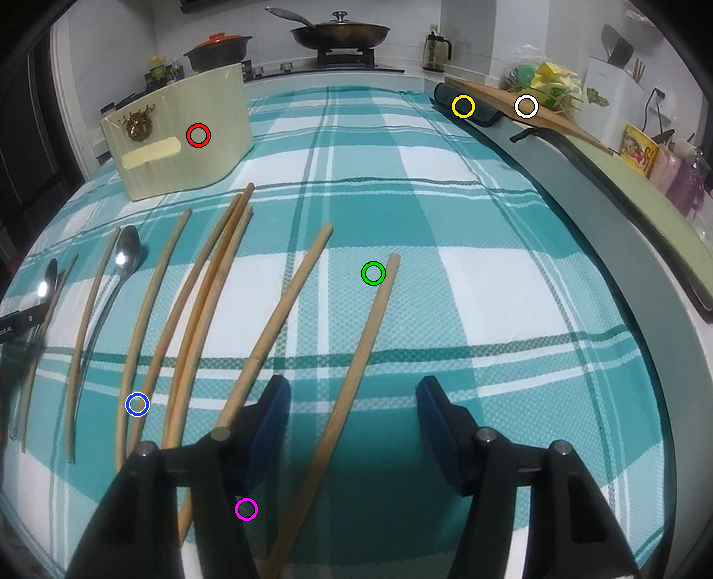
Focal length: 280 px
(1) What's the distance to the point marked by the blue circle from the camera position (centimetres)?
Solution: ~10.9 centimetres
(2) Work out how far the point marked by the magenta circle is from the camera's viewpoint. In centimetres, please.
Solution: ~8.6 centimetres
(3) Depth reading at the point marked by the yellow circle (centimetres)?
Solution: ~33.6 centimetres
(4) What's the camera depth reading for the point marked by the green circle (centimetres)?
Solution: ~16.1 centimetres
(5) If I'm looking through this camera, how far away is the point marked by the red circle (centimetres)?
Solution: ~19.4 centimetres
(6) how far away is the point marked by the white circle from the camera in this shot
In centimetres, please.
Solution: ~26.1 centimetres
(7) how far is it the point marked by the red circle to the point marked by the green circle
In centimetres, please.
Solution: ~21.9 centimetres
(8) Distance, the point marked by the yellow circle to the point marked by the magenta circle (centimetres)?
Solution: ~54.1 centimetres
